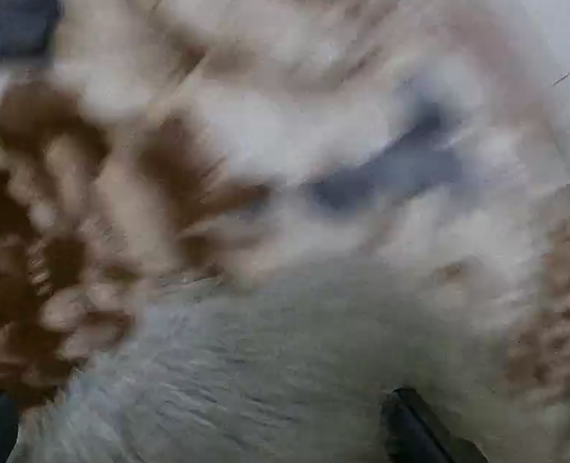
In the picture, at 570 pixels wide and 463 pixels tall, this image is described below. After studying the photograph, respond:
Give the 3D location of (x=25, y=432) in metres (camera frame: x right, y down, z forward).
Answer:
(-0.090, 0.072, 0.128)

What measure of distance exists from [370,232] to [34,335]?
16.2 centimetres

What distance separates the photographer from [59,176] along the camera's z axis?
0.481 feet

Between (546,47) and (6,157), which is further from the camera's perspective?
(546,47)

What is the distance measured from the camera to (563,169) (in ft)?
1.359

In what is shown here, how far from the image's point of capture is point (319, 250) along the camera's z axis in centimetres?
20.5

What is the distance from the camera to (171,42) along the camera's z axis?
6.96 inches

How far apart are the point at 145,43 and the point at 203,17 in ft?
0.110

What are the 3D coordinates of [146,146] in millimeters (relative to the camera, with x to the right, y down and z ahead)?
(-53, -34, 166)

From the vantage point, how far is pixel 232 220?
0.183m

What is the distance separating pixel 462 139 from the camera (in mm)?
286

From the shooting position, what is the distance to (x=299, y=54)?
0.217m

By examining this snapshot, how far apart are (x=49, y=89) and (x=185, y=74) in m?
0.058

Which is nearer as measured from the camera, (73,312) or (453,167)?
(73,312)

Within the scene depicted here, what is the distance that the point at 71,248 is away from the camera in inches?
5.76

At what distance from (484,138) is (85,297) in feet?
0.946

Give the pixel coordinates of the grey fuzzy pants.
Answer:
[231,420]
